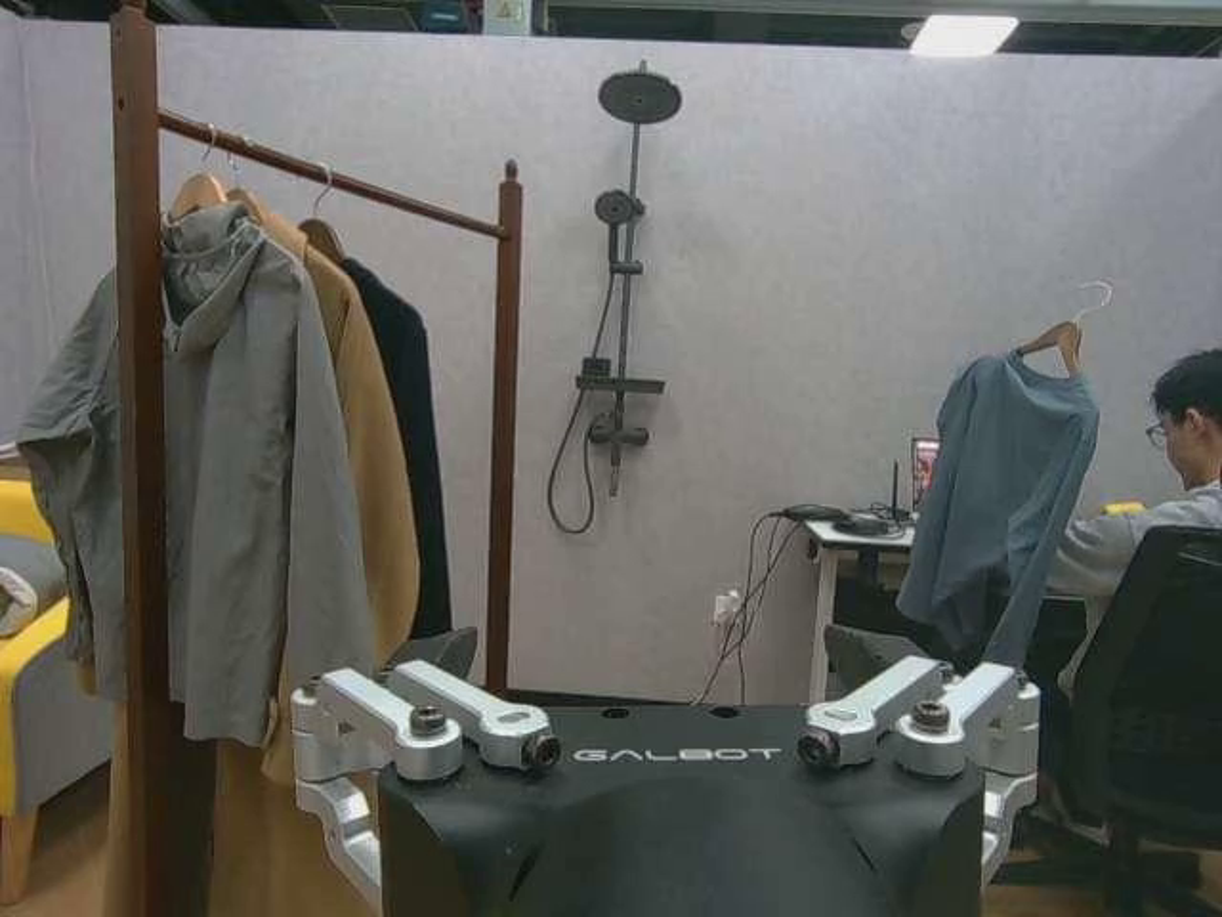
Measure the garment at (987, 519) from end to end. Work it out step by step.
True span ≈ 55.1 cm
Edge pixels: (947, 641), (1036, 372)
Span in pixels = √((1036 - 947)² + (641 - 372)²) = 283 px
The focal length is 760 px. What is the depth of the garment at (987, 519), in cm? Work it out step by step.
Distance from the camera = focal length × true span / span in pixels = 760 × 55.1 / 283 = 148.0 cm
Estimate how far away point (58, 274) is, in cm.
233.0
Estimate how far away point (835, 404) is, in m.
2.432
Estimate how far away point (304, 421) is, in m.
0.902
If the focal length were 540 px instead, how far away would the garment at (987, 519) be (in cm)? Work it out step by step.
Distance from the camera = focal length × true span / span in pixels = 540 × 55.1 / 283 = 105.1 cm
